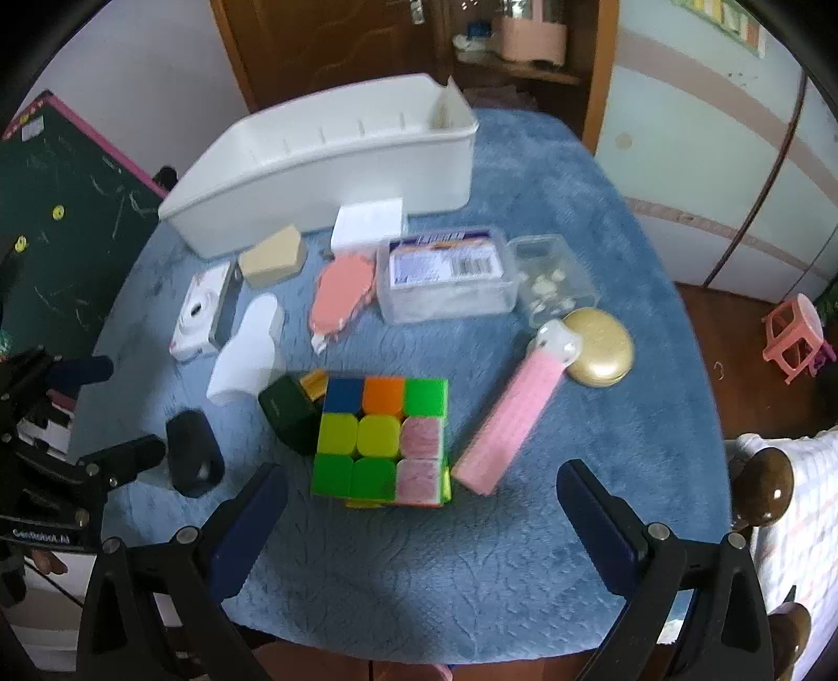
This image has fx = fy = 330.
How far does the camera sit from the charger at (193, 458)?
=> about 16.2 cm
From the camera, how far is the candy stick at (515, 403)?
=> about 16.0 cm
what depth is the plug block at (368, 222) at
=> about 22.4 cm
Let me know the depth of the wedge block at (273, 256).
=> about 23.1 cm
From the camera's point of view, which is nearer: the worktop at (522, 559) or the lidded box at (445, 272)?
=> the worktop
